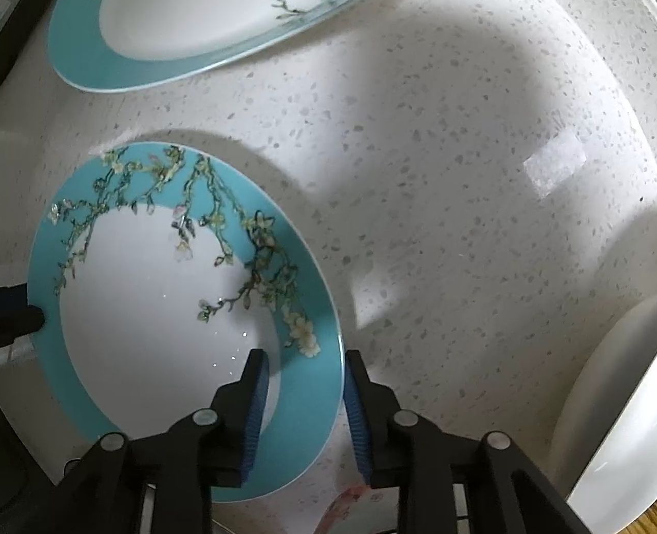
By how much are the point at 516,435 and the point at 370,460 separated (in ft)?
0.484

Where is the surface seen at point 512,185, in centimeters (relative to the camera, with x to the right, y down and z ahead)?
(8.9, -3.9, 12.8)

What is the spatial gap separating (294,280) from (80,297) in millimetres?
138

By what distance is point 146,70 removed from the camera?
107 millimetres

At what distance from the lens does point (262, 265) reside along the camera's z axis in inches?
5.16

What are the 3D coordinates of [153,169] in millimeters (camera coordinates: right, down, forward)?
(-81, -47, 125)

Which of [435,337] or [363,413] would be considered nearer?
[363,413]

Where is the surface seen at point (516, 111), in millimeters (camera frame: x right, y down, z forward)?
(95, -77, 121)

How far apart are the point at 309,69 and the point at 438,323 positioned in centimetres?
13.4

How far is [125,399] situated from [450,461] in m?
0.188

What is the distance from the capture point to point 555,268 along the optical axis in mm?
133

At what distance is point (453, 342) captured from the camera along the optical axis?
5.59 inches

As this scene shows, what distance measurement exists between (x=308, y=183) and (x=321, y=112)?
0.033 meters

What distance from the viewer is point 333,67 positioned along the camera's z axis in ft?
0.404

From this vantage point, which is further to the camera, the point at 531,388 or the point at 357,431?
the point at 531,388

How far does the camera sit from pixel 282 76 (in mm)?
125

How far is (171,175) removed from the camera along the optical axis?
12.6 centimetres

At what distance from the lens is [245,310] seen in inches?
5.41

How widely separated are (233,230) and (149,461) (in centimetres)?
9.8

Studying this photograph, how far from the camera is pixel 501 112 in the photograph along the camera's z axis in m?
0.122

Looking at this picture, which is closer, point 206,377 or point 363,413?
point 363,413
